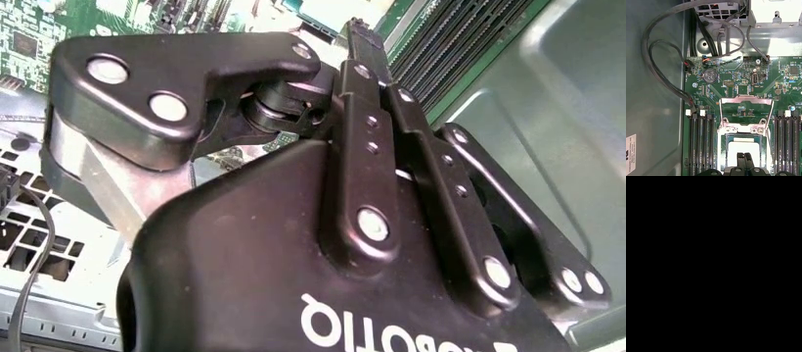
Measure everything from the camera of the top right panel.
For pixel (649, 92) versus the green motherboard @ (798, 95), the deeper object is the green motherboard @ (798, 95).
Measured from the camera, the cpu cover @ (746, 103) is 8.0 inches away.
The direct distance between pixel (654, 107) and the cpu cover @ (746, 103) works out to 4.7 inches.
